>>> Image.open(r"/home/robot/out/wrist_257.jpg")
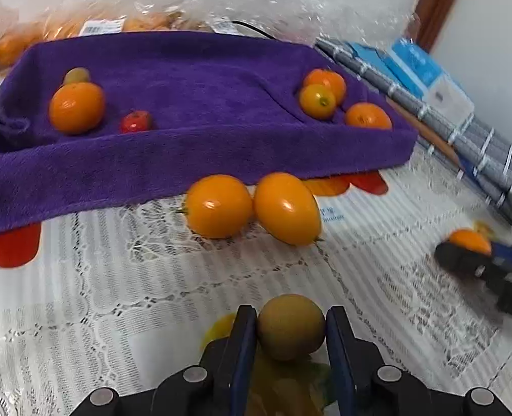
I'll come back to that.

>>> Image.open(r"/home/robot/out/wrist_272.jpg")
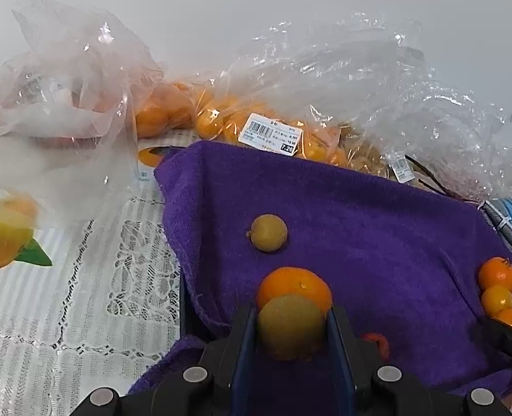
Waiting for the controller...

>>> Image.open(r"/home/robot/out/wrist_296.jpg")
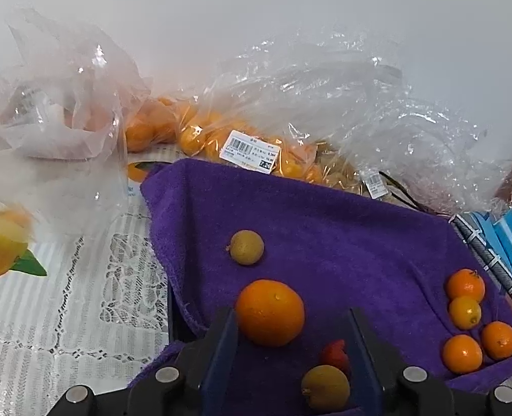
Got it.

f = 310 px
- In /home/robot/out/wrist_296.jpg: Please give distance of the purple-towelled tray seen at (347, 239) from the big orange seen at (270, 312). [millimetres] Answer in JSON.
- {"value_mm": 157}
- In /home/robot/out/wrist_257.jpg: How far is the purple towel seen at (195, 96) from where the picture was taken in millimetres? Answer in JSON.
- {"value_mm": 251}
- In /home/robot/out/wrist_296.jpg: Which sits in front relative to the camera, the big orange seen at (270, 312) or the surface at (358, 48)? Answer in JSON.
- {"value": "big orange seen at (270, 312)"}
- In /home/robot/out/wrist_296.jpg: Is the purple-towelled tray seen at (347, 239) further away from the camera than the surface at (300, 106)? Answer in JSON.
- {"value": false}
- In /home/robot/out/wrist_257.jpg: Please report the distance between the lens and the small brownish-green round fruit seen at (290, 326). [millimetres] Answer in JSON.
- {"value_mm": 106}
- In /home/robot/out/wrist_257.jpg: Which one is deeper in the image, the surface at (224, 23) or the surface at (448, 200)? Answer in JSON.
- {"value": "surface at (224, 23)"}
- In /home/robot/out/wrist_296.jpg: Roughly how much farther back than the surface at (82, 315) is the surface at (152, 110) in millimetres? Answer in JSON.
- {"value_mm": 169}
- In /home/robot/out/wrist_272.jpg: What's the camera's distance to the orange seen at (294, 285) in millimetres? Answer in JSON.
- {"value_mm": 153}
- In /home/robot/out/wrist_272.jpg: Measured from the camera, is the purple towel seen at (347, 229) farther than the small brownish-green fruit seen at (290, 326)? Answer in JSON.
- {"value": true}
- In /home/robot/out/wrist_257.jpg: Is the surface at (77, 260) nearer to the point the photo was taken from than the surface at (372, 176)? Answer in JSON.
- {"value": true}
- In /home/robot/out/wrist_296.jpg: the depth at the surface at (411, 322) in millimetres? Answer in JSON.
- {"value_mm": 228}
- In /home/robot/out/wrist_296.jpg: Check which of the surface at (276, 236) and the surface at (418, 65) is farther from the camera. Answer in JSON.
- {"value": "surface at (418, 65)"}
